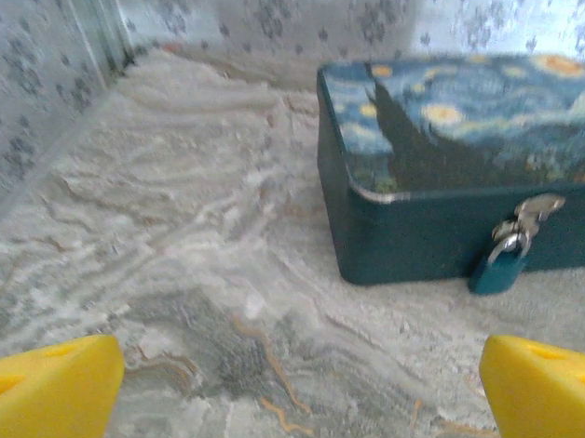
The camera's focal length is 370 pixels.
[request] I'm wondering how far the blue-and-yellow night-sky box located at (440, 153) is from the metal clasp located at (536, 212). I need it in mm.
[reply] I'd say 52 millimeters.
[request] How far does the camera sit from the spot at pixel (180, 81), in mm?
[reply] Its depth is about 378 millimeters.
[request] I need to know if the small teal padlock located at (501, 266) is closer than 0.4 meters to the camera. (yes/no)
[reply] Yes
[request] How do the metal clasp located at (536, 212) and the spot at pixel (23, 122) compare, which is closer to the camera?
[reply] The metal clasp located at (536, 212), it seems.
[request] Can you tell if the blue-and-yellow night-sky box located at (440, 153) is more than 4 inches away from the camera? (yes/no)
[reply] Yes
